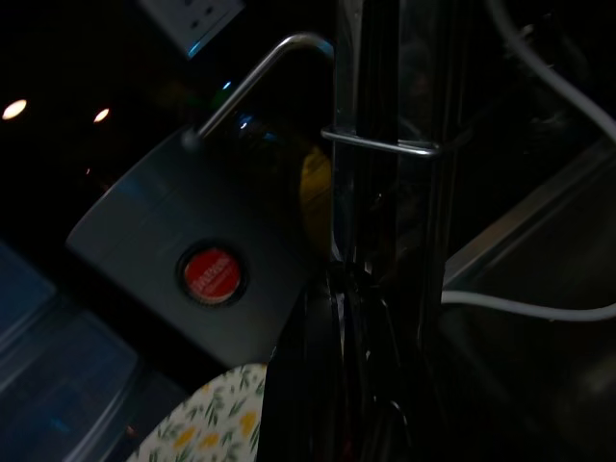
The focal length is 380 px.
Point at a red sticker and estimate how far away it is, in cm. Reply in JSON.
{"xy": [208, 273], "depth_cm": 26.6}
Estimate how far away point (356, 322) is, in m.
0.078
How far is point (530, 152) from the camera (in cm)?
42.2
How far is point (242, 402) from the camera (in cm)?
26.2
